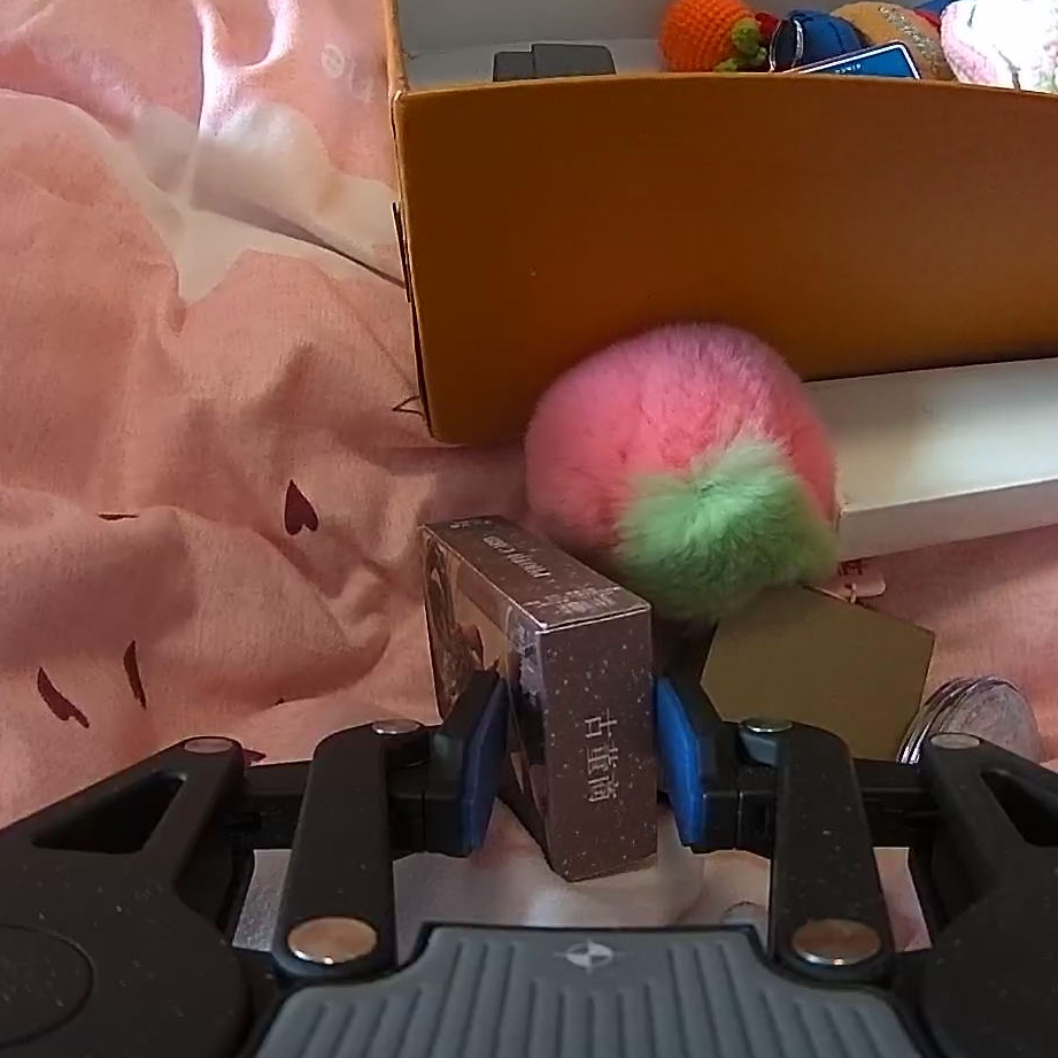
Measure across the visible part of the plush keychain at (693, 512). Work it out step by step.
Real size ~ 7.0 cm
Edges: (628, 340), (731, 610)
Size in pixels = sqrt((731 - 628)**2 + (610 - 340)**2) = 289 px
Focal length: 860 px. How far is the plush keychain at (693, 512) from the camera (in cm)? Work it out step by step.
Distance = focal length * real size / size in pixels = 860 * 7.0 / 289 = 20.8 cm
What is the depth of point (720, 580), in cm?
19.0
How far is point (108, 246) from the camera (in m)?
0.23
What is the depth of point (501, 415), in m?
0.23
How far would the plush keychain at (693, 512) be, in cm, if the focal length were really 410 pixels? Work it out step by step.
Distance = focal length * real size / size in pixels = 410 * 7.0 / 289 = 9.9 cm
